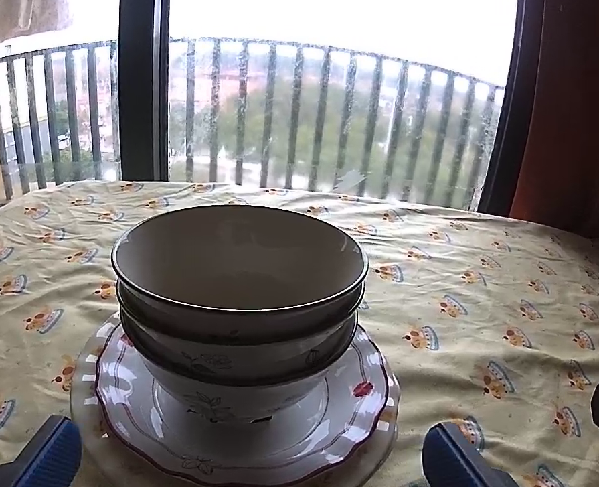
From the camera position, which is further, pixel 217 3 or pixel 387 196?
pixel 387 196

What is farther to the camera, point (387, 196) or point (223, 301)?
point (387, 196)

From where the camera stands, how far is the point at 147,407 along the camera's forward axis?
0.709 ft

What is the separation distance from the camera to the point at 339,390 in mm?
249

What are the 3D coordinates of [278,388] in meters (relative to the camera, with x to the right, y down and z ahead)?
(-0.009, 0.063, 0.171)

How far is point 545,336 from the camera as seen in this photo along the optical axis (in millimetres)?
401

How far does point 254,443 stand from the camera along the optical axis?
0.216m

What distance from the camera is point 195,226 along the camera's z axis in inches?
9.38

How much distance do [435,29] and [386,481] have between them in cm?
82.4

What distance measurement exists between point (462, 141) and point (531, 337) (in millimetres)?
574

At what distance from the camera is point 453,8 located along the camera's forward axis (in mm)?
722

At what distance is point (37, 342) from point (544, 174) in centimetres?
85.7

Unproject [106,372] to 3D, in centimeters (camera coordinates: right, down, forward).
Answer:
(-11.4, 7.5, 21.6)

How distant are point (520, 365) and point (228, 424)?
0.936 ft

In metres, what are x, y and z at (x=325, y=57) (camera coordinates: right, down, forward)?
(0.060, -0.375, 0.772)

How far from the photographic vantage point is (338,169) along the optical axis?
882 mm

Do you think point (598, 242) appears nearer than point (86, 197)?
No

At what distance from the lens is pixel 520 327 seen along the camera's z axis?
41.0 centimetres

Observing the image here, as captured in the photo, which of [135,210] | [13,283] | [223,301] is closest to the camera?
[223,301]

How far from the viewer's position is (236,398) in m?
0.171

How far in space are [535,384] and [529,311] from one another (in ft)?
0.458

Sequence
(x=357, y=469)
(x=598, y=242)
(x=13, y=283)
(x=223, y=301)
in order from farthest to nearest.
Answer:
1. (x=598, y=242)
2. (x=13, y=283)
3. (x=223, y=301)
4. (x=357, y=469)

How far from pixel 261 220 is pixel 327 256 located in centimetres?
4.8
